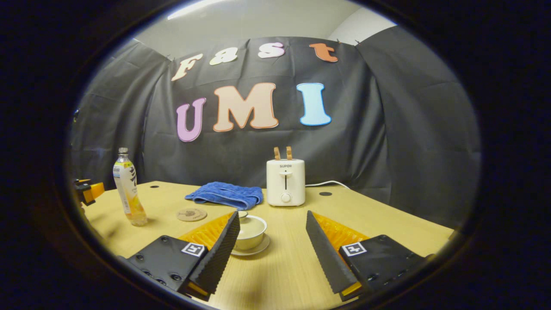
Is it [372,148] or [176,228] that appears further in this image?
[372,148]

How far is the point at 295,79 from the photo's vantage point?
0.724 m

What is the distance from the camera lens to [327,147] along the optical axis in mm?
705

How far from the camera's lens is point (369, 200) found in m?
0.419

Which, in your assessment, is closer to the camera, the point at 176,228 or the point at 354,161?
the point at 176,228

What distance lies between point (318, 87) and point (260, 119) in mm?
429

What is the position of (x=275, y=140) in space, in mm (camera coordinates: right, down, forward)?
(-3, -112, 764)

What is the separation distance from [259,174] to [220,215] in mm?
451

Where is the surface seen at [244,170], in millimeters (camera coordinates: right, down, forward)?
(-184, 85, 793)

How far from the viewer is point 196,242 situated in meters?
0.073

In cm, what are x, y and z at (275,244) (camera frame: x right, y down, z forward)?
(0.0, 19.7, 22.5)

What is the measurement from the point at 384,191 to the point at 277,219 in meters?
0.741

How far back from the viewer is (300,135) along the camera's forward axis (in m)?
0.749

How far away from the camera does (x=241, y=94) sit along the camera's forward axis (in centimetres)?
73.4

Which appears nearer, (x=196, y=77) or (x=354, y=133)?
(x=354, y=133)

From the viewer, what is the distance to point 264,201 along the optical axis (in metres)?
0.507

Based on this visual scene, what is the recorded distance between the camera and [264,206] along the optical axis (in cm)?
45.6

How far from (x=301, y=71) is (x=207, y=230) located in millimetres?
970

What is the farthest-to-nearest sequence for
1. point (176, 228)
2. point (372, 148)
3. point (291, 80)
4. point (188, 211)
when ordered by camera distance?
1. point (291, 80)
2. point (372, 148)
3. point (188, 211)
4. point (176, 228)

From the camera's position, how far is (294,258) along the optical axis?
175 millimetres

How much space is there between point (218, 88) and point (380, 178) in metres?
1.222

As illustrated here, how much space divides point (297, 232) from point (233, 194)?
0.920 ft

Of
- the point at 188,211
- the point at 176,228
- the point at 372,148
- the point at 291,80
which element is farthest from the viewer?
the point at 291,80
